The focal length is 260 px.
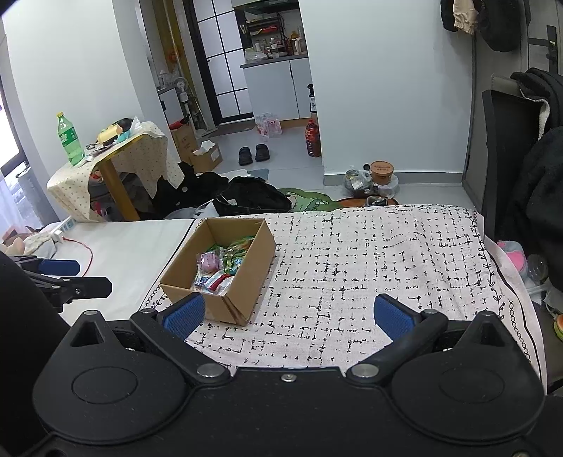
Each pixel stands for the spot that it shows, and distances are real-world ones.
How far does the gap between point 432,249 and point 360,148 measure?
1131 millimetres

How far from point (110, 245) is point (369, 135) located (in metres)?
1.40

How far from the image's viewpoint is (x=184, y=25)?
229.1 cm

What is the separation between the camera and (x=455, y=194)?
4.483 feet

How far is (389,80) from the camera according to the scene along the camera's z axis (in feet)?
3.80

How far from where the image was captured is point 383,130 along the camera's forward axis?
1.36 metres

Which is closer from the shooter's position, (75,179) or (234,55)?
(75,179)

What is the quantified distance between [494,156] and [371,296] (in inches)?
14.96

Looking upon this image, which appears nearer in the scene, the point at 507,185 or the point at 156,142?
the point at 507,185

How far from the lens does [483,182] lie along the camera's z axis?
114.0cm

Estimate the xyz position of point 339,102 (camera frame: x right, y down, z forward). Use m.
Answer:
(0.278, -0.715, 1.312)

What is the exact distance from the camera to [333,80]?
1.23m

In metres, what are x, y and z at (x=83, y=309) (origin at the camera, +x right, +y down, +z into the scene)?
(-0.567, 0.216, 0.536)

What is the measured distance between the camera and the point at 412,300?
42.1cm

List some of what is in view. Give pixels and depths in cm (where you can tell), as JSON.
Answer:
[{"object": "red cable", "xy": [91, 255]}, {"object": "clothed side table", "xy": [106, 158], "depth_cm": 74.4}]

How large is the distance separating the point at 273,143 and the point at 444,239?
2.06 metres

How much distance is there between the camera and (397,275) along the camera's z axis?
47.1 centimetres
